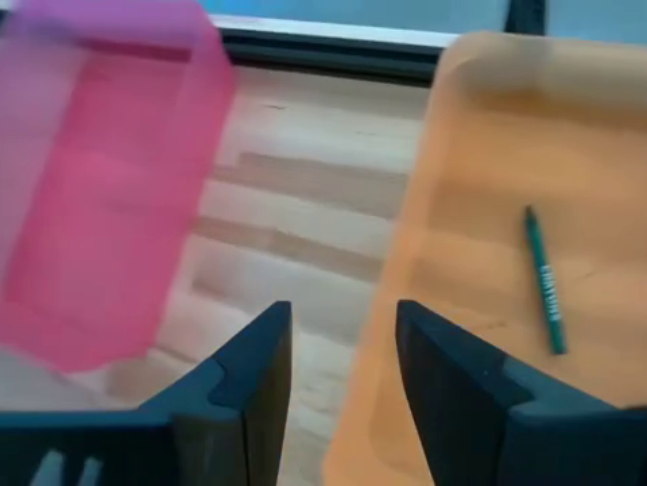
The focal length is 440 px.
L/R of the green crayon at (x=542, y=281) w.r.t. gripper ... Right
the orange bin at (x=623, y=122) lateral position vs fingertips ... 0.183 metres to the right
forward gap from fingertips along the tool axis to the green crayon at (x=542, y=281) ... 0.137 metres
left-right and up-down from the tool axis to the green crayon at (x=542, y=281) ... 0.128 metres to the right, 0.055 metres down
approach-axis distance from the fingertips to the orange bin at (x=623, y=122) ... 0.180 metres
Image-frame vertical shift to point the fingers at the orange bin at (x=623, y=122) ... Up
